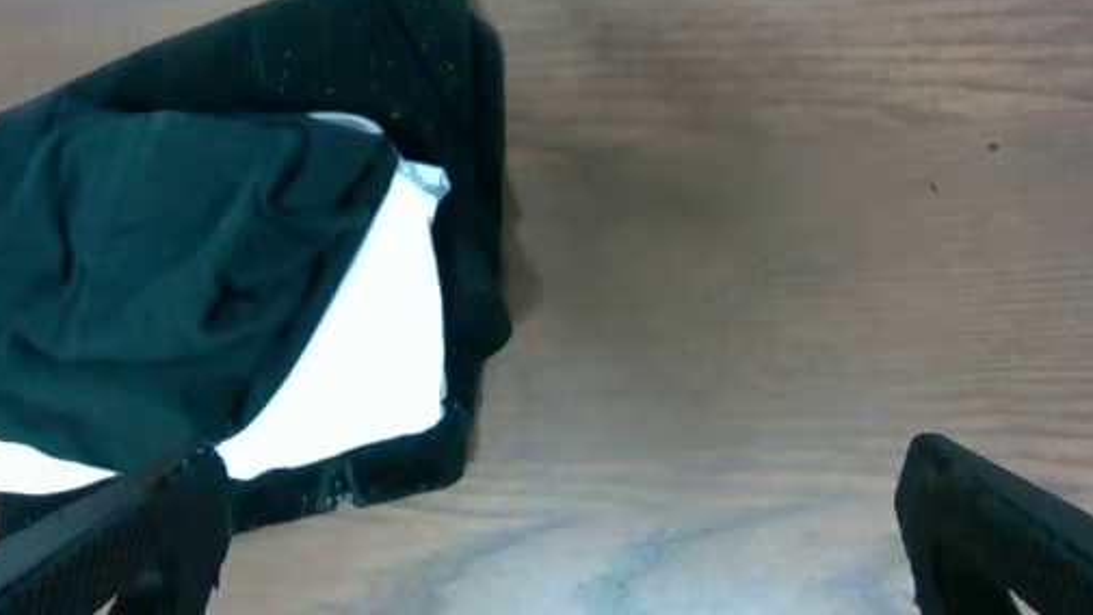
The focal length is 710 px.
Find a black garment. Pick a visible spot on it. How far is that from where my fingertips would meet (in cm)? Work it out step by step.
Where the fingertips would meet: pixel (541, 475), depth ~ 9.5 cm
Black garment: pixel (122, 289), depth ~ 23.9 cm
Forward = object depth - fingertip depth = 23.9 - 9.5 = 14.4 cm
Right of the fingertips ~ -14.5 cm
Down from the fingertips ~ -1.2 cm
Distance = sqrt(forward**2 + right**2 + down**2) = sqrt(14.4**2 + (-14.5)**2 + (-1.2)**2) = 20.5 cm
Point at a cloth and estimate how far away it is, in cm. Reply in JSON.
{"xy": [358, 397], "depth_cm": 27.3}
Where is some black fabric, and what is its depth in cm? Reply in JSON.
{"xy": [373, 44], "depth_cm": 34.8}
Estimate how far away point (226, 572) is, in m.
0.343
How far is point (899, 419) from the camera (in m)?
0.323
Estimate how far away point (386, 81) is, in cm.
33.9
